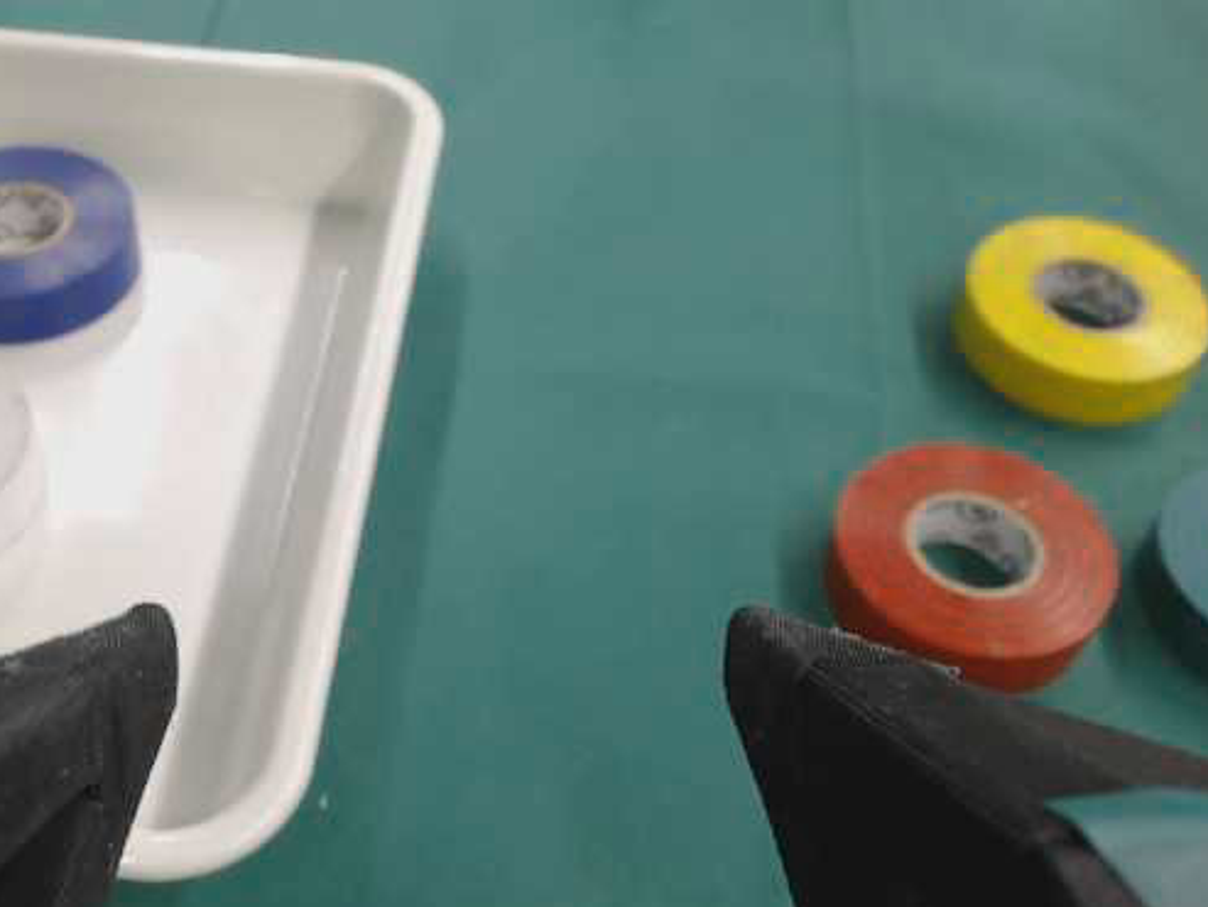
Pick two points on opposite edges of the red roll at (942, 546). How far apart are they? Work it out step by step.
True span ≈ 7.5 cm
Endpoints: (836, 503), (1108, 613)
Span in the image = √((1108 - 836)² + (613 - 503)²) = 293 px
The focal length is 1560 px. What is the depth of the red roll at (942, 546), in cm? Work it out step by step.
Distance from the camera = focal length · true span / span in the image = 1560 · 7.5 / 293 = 39.9 cm
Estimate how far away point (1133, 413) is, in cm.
46.9
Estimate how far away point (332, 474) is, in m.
0.406
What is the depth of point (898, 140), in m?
0.556
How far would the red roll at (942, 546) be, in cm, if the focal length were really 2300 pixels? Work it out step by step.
Distance from the camera = focal length · true span / span in the image = 2300 · 7.5 / 293 = 58.9 cm
